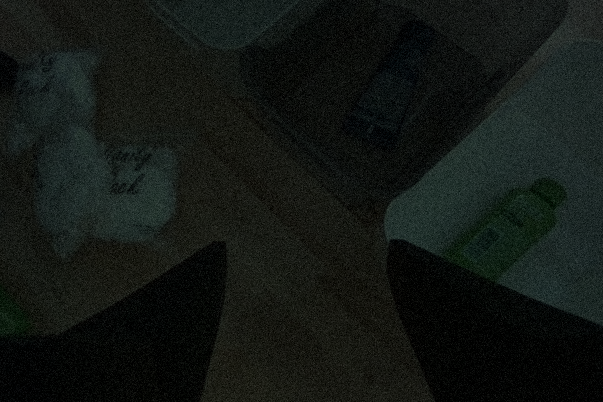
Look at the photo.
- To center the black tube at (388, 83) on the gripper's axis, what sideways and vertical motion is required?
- Right 0.076 metres / up 0.040 metres
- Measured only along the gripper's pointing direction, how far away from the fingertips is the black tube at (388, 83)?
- 0.212 metres
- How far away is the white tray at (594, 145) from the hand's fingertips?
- 0.286 metres
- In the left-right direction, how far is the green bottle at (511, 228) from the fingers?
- Right 0.148 metres
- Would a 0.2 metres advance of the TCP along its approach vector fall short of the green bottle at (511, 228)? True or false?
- False
